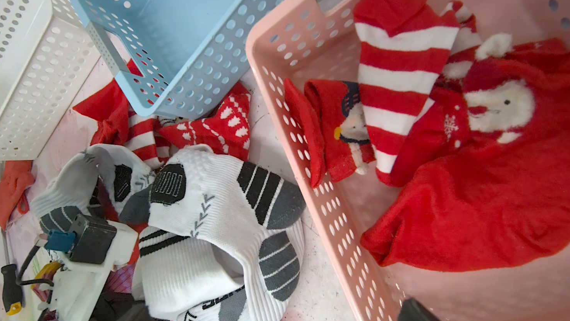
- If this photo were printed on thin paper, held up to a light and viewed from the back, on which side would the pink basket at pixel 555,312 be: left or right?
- left
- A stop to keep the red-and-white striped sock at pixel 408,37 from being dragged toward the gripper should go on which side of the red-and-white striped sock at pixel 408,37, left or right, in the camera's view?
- left
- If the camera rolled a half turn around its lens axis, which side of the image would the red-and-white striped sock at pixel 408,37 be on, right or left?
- left
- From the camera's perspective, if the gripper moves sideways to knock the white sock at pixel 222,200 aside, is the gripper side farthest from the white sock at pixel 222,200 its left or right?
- right
